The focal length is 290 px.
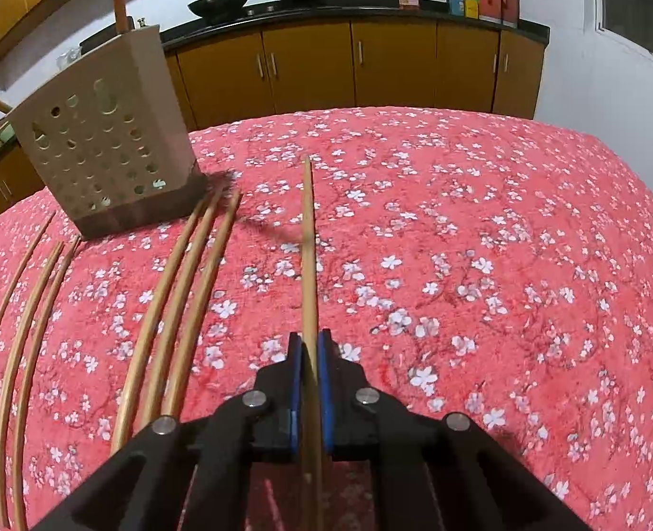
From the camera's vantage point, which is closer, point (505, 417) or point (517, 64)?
point (505, 417)

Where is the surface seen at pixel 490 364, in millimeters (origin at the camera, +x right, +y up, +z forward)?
(77, -46, 116)

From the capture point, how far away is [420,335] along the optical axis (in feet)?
0.424

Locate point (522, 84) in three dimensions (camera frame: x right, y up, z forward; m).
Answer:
(1.147, 1.037, 1.157)

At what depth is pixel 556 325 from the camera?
123mm

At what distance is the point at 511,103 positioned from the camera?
4.125 feet

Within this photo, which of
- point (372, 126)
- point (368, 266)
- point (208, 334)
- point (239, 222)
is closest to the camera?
point (208, 334)

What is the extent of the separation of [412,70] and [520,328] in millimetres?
1420

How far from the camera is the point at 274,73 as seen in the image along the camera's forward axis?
107.1 centimetres

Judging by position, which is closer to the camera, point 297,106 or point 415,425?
point 415,425

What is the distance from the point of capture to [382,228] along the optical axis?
179 millimetres

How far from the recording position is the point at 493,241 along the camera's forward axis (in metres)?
0.166

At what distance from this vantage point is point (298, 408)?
0.078 metres

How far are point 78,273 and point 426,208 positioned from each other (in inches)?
10.72

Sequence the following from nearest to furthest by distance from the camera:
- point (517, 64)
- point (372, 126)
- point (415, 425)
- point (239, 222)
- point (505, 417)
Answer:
point (415, 425) → point (505, 417) → point (239, 222) → point (372, 126) → point (517, 64)

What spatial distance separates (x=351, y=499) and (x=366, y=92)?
144.7 cm

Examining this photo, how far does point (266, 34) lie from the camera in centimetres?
92.3

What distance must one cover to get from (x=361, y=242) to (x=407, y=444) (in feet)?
0.408

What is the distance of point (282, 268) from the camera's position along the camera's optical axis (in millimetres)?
163

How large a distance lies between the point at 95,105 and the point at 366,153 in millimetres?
219

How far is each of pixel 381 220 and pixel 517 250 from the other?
9.3 centimetres

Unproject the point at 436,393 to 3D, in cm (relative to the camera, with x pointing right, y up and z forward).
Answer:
(4.8, -5.5, 11.1)
